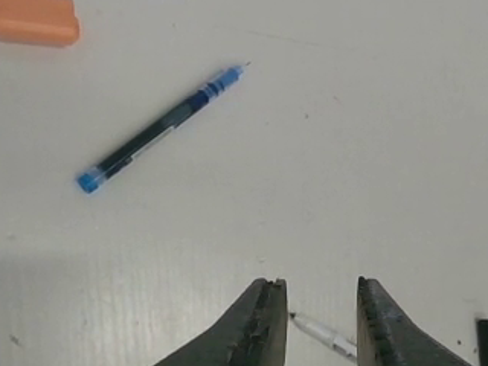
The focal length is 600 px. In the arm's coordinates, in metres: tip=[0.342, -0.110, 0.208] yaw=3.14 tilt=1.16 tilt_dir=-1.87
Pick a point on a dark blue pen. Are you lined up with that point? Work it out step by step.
Dark blue pen: pixel (185, 112)
Where the gripper would land if lowered vertically: (118, 311)
Offset right in the image ≈ 0.026 m
Offset up in the image ≈ 0.109 m
Image right, in the arm's axes = (cos(yaw), sin(yaw)) = (cos(3.14), sin(3.14)) = (-1.000, 0.002)
Image up, in the arm's axes = (-sin(yaw), cos(yaw)) = (-0.002, -1.000)
Move = offset right · image right + offset up · image up = 0.026 · (-1.000, 0.002) + 0.109 · (-0.002, -1.000) = (-0.026, -0.109) m
Goal = tip + move = (0.342, -0.110) + (-0.026, -0.109) = (0.316, -0.219) m
Length of the move = √((-0.026)² + (-0.109)²) = 0.112 m
Lined up (within 0.02 m)? 0.112 ≥ 0.02, so no
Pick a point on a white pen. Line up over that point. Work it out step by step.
White pen: pixel (321, 333)
Where the gripper would land if lowered vertically: (118, 311)
Offset right in the image ≈ 0.123 m
Offset up in the image ≈ -0.010 m
Image right, in the arm's axes = (cos(yaw), sin(yaw)) = (cos(3.14), sin(3.14)) = (-1.000, 0.002)
Image up, in the arm's axes = (-sin(yaw), cos(yaw)) = (-0.002, -1.000)
Move = offset right · image right + offset up · image up = 0.123 · (-1.000, 0.002) + (-0.010) · (-0.002, -1.000) = (-0.123, 0.010) m
Goal = tip + move = (0.342, -0.110) + (-0.123, 0.010) = (0.219, -0.100) m
Length of the move = √((-0.123)² + 0.010²) = 0.123 m
Already lined up (within 0.02 m)? 0.123 ≥ 0.02, so no
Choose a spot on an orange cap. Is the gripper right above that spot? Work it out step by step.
Orange cap: pixel (19, 14)
Where the gripper would land if lowered vertically: (118, 311)
Offset right in the image ≈ -0.062 m
Offset up in the image ≈ 0.136 m
Image right, in the arm's axes = (cos(yaw), sin(yaw)) = (cos(3.14), sin(3.14)) = (-1.000, 0.002)
Image up, in the arm's axes = (-sin(yaw), cos(yaw)) = (-0.002, -1.000)
Move = offset right · image right + offset up · image up = -0.062 · (-1.000, 0.002) + 0.136 · (-0.002, -1.000) = (0.062, -0.136) m
Goal = tip + move = (0.342, -0.110) + (0.062, -0.136) = (0.404, -0.246) m
Length of the move = √(0.062² + (-0.136)²) = 0.149 m
Lined up (within 0.02 m)? 0.149 ≥ 0.02, so no
